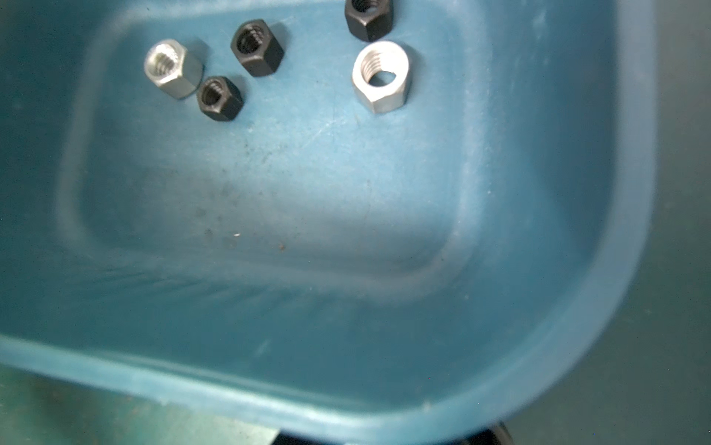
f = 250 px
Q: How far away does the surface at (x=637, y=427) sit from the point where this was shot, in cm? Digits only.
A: 8.8
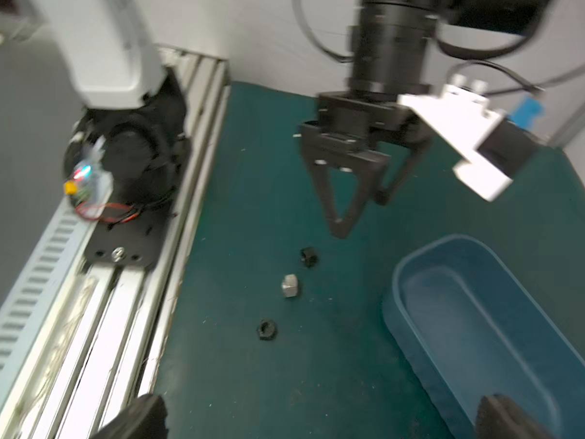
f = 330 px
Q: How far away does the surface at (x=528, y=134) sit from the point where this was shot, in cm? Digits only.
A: 21.5
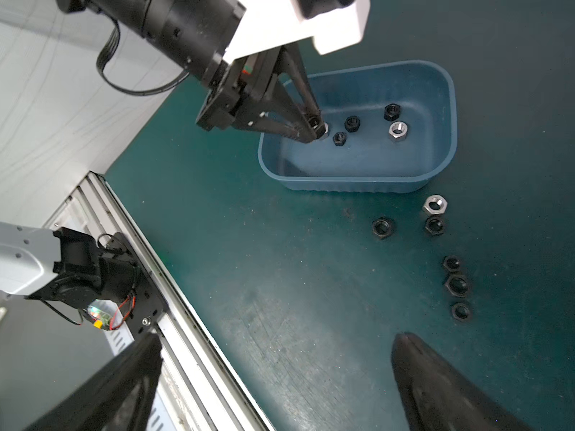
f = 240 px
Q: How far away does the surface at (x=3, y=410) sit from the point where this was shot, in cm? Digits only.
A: 41.1
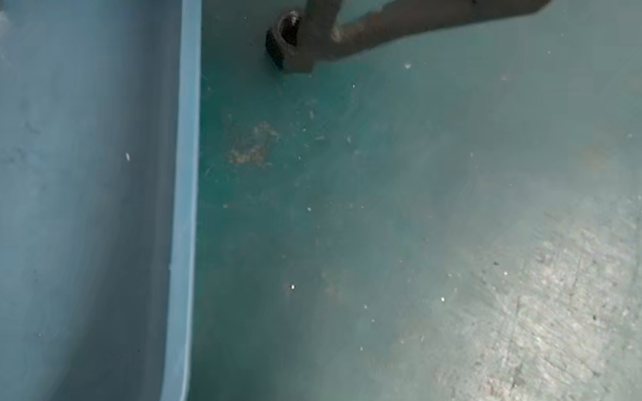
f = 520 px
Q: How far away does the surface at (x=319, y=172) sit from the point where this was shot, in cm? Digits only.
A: 20.8
